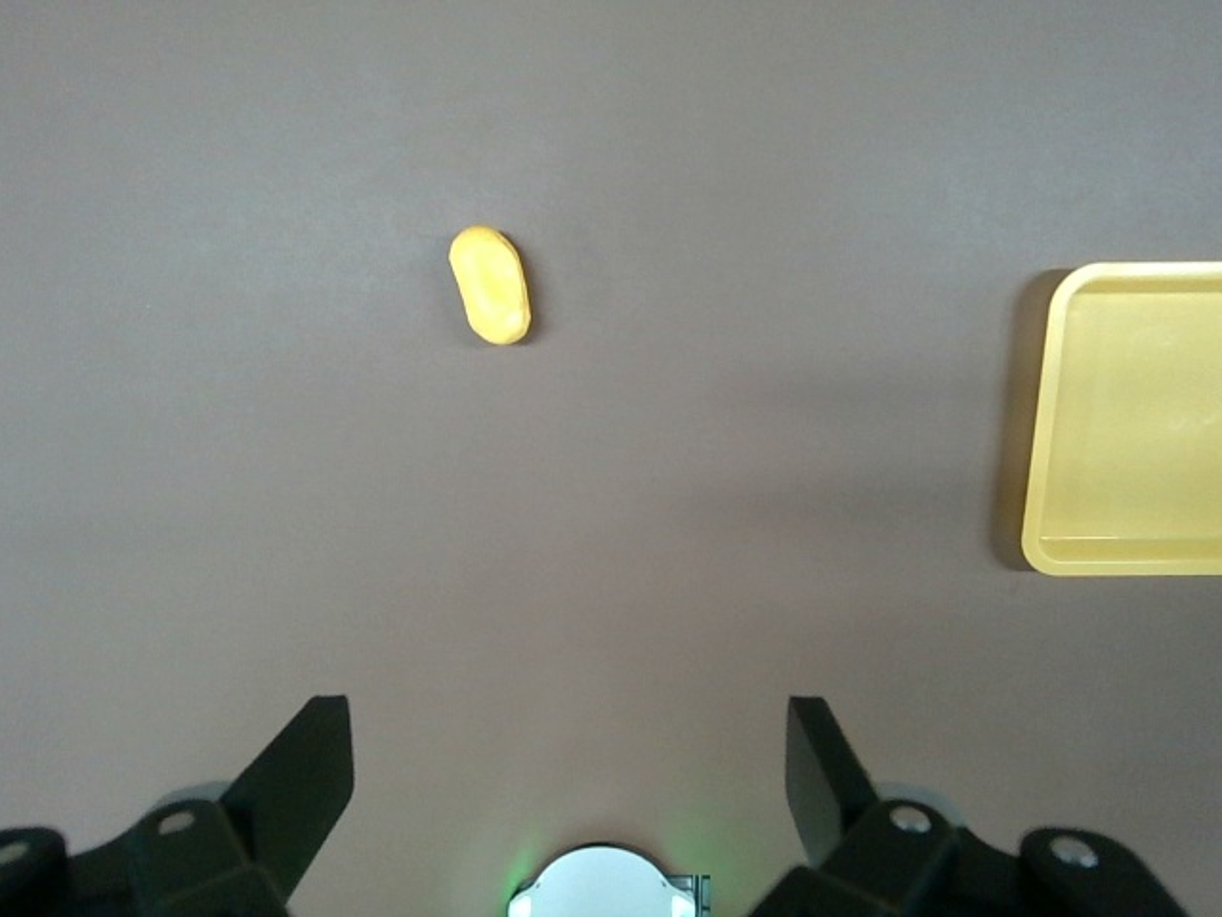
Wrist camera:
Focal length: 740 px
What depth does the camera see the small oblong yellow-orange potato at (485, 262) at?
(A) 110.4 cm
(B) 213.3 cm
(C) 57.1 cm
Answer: C
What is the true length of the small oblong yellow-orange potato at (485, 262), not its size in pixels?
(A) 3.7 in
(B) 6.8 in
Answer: A
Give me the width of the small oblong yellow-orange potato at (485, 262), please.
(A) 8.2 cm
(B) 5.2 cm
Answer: B
